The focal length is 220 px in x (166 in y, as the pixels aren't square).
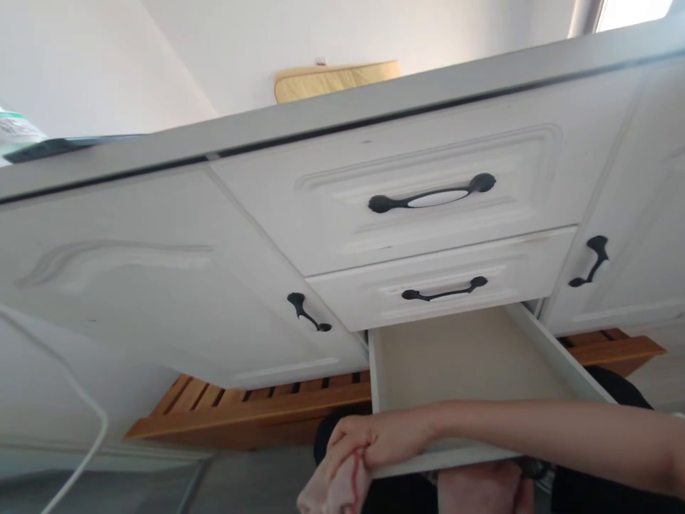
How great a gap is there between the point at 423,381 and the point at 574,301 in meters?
0.438

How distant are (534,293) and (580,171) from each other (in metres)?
0.283

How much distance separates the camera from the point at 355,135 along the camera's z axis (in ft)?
0.626

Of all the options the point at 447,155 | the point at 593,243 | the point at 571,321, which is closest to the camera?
the point at 447,155

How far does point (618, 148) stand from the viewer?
0.171 m

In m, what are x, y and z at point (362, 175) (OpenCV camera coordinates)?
(0.021, -0.107, 0.218)

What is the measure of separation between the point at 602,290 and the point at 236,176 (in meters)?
0.628

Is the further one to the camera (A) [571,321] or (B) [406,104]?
(A) [571,321]

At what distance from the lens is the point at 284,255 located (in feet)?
1.016

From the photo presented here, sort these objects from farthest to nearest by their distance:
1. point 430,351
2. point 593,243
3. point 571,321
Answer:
point 430,351, point 571,321, point 593,243

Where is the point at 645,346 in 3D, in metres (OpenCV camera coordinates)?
(0.720, 0.289, 0.395)

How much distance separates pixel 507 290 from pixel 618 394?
1.647ft

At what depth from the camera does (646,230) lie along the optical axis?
234mm

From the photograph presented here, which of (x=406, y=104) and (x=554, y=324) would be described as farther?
(x=554, y=324)

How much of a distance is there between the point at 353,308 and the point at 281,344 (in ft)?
0.728

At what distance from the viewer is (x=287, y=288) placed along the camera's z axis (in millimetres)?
367

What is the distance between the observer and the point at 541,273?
312 mm

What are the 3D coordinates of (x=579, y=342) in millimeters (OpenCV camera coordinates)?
(632, 307, 480)

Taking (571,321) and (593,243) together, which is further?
(571,321)

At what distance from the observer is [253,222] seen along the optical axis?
274mm

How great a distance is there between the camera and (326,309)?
1.294 feet

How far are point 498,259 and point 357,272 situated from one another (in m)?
0.215

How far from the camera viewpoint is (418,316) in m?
0.403
